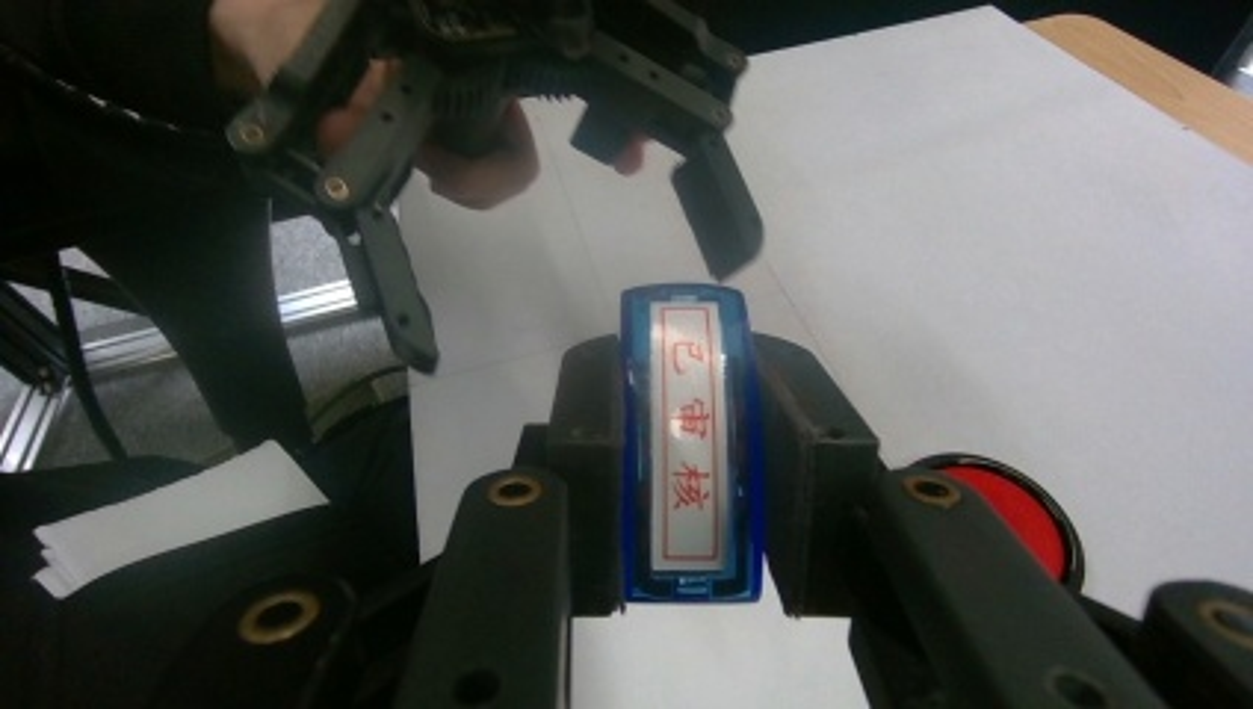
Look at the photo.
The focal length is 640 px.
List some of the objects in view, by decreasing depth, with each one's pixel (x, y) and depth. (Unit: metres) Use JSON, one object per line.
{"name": "white paper stack", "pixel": [258, 485], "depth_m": 0.315}
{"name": "red ink pad", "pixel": [1041, 524], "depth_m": 0.239}

